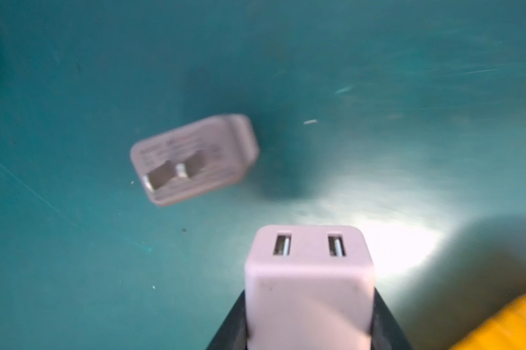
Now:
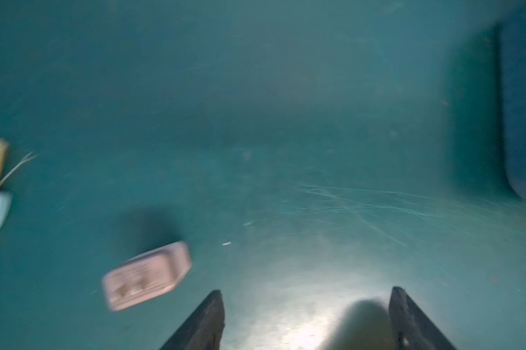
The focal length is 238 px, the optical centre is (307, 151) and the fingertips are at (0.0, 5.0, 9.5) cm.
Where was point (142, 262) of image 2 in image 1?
[190, 132]
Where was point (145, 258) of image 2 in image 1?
[193, 125]
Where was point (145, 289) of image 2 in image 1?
[198, 176]
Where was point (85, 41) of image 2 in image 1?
out of view
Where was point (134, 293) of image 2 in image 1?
[183, 181]
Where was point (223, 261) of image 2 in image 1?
[305, 150]
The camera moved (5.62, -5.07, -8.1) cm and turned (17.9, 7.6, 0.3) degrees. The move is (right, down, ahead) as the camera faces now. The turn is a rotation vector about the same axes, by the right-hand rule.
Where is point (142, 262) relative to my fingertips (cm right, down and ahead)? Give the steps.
Same point in image 1: (190, 132)
Lens distortion: small, but non-square pixels can throw off triangulation
Depth by eye ≈ 16.4 cm
Right of the camera ≈ -11.4 cm
Down from the camera ≈ 7.1 cm
From the fingertips = (right, down, depth) − fingertips = (-11.4, 7.1, 16.4) − (0.0, 5.0, 9.5) = (-11.4, 2.1, 6.9) cm
Would closing now pinch that exact spot? no
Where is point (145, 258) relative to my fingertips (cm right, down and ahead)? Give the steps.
Same point in image 1: (193, 125)
Lens distortion: small, but non-square pixels can throw off triangulation
Depth by eye ≈ 16.6 cm
Right of the camera ≈ -11.3 cm
Down from the camera ≈ 6.9 cm
From the fingertips = (right, down, depth) − fingertips = (-11.3, 6.9, 16.6) − (0.0, 5.0, 9.5) = (-11.3, 1.9, 7.1) cm
Would closing now pinch that exact spot? no
